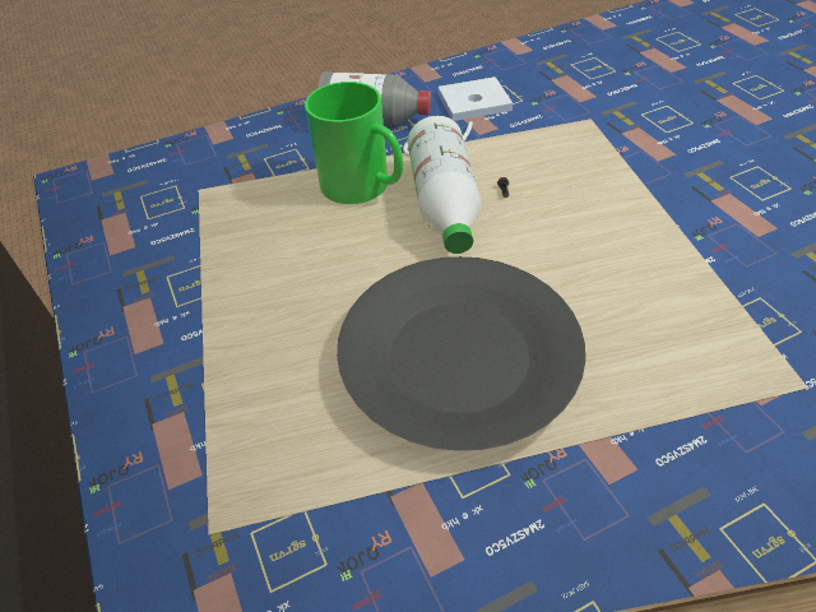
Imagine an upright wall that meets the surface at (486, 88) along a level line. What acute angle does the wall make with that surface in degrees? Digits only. 89
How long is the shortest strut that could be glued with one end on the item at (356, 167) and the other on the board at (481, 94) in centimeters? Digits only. 13.8
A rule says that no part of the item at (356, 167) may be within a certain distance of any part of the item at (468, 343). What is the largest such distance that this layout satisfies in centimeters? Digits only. 12.2
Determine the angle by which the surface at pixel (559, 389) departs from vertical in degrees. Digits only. 65
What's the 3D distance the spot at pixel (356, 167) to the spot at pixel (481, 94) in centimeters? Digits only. 26.6
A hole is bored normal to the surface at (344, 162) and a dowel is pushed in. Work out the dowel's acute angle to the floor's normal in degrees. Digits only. 90
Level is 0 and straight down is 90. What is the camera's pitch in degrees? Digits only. 48
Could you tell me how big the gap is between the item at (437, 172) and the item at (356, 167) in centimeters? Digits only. 1.4
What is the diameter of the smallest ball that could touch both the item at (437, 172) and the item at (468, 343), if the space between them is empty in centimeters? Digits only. 0.8
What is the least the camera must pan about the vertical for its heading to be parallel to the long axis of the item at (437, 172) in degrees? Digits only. 3
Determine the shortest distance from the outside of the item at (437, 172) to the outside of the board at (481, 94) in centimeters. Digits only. 9.3
